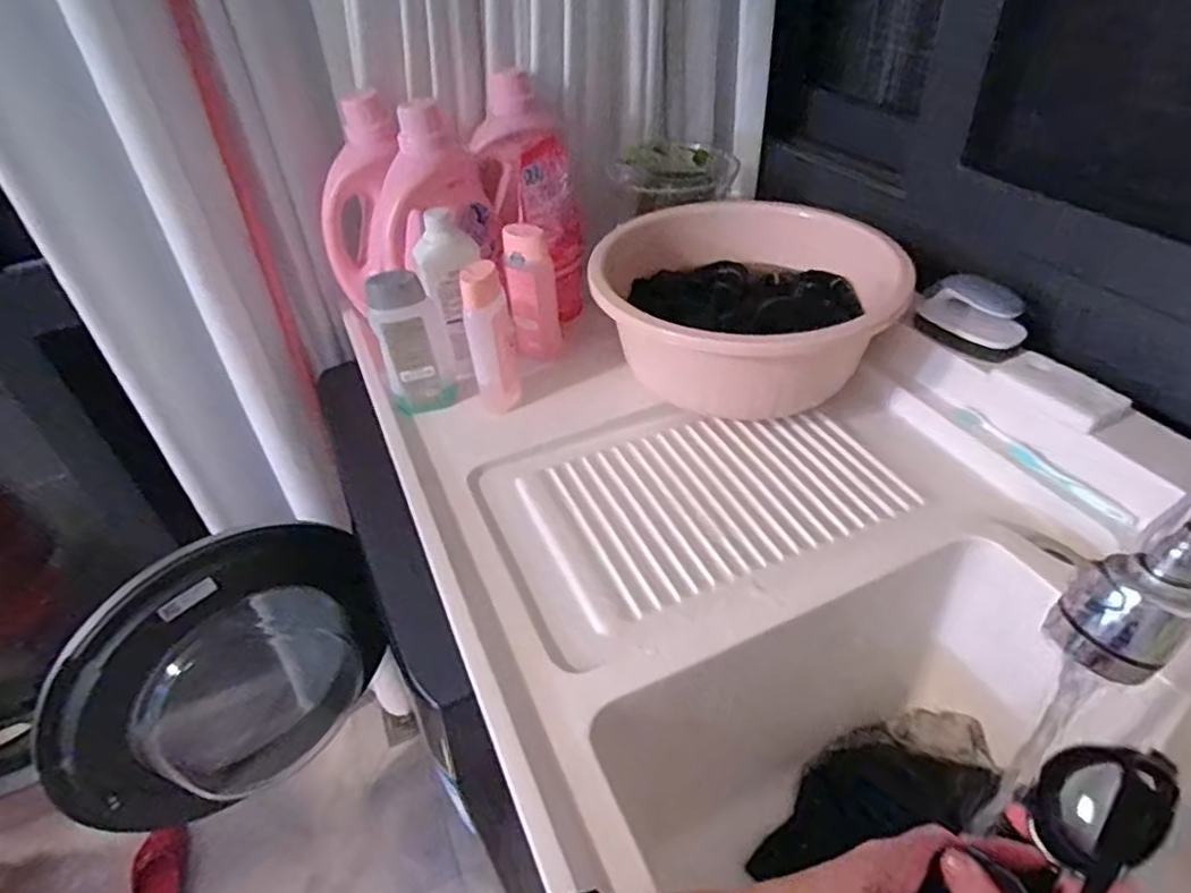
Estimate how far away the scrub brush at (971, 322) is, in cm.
71.7
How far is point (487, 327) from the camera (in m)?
0.708
